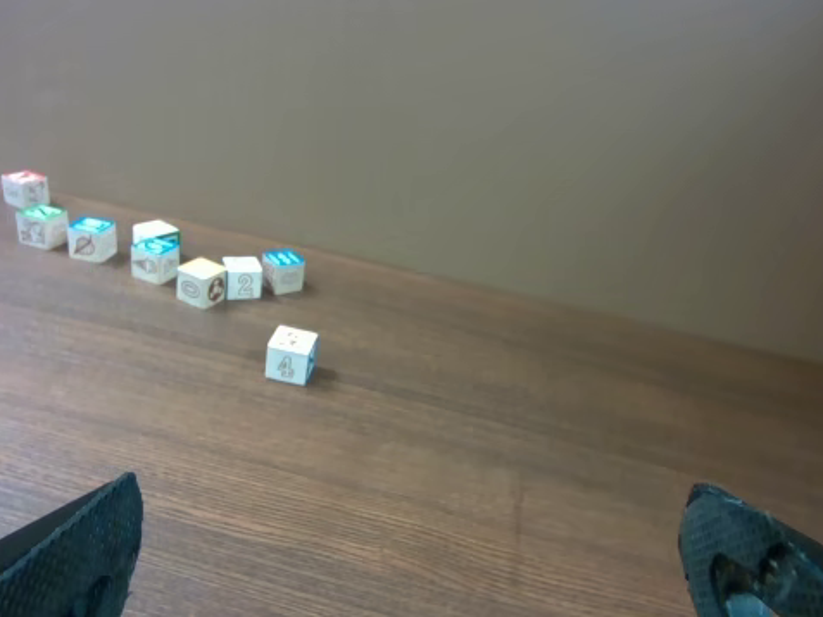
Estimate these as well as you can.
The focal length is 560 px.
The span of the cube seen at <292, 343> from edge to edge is thirty-three millimetres.
